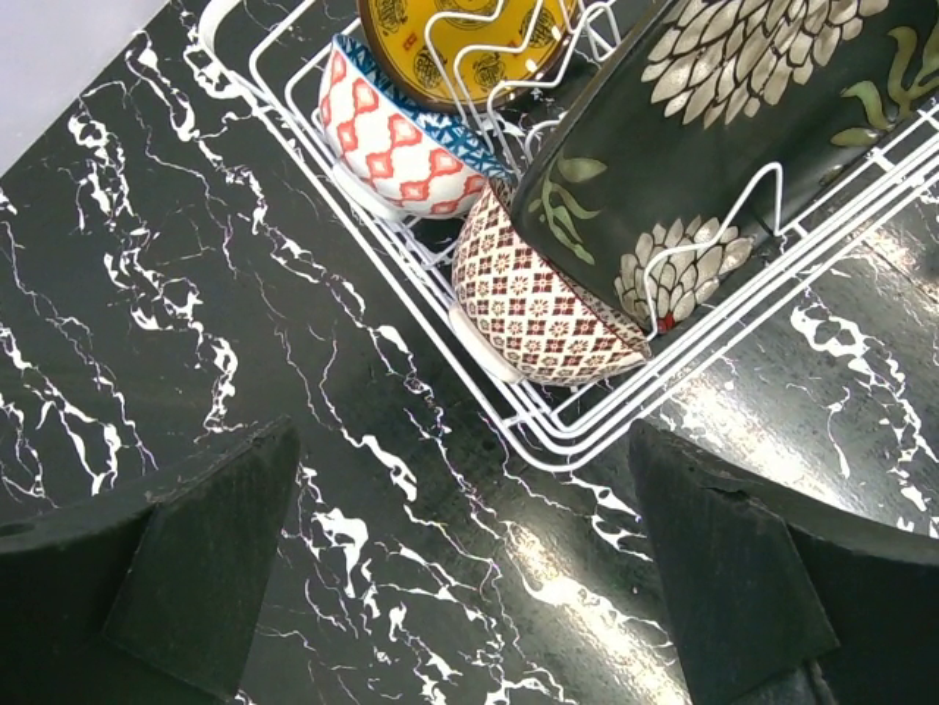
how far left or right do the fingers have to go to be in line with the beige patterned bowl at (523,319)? 23 millimeters to the right
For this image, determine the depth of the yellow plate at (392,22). Roughly 312 millimeters
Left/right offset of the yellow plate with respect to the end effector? 43 millimeters to the left
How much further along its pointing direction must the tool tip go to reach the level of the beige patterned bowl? Roughly 85 millimeters
